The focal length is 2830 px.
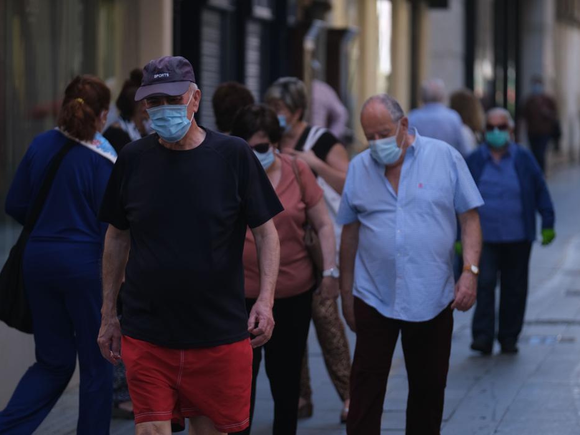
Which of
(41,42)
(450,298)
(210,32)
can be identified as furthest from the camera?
(210,32)

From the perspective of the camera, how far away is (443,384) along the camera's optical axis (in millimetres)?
12136

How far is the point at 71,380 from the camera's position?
1689cm

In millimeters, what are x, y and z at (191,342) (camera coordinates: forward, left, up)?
(9655, 336, -426)

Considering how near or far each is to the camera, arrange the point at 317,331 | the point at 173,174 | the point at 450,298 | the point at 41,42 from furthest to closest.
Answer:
1. the point at 41,42
2. the point at 317,331
3. the point at 450,298
4. the point at 173,174

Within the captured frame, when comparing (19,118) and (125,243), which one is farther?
(19,118)

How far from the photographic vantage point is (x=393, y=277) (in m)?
11.9

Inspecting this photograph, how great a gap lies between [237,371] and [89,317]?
2517 mm

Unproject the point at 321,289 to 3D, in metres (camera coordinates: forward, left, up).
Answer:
(13.16, -0.14, -0.33)

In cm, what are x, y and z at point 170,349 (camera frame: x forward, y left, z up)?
(971, 41, -45)

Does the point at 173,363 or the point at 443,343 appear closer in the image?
the point at 173,363

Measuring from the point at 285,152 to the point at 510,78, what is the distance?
139 ft

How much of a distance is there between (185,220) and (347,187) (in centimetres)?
287

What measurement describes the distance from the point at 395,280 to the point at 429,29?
37.4 meters

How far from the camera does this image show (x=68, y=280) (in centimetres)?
1217

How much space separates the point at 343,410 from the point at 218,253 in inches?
223

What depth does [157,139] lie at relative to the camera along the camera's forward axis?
9873 mm

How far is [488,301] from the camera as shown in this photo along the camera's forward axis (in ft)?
64.4

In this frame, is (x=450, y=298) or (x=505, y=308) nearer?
(x=450, y=298)

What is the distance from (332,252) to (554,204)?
1258 inches

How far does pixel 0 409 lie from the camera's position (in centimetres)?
1463

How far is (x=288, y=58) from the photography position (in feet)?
99.0

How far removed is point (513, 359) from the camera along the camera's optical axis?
18.9 meters
